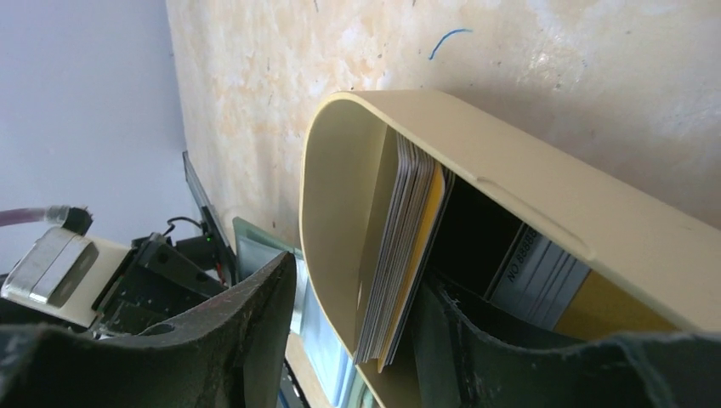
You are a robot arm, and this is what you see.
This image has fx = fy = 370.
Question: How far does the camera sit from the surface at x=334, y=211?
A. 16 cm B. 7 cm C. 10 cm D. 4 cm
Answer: A. 16 cm

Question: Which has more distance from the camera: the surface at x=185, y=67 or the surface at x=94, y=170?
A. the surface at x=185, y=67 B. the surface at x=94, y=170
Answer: B. the surface at x=94, y=170

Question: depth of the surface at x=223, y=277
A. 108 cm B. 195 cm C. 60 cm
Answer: C. 60 cm

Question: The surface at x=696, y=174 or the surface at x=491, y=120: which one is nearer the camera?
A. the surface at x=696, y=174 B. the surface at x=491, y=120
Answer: A. the surface at x=696, y=174

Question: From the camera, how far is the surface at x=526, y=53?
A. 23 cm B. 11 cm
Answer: B. 11 cm

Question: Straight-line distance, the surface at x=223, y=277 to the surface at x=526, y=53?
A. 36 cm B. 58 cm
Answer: B. 58 cm

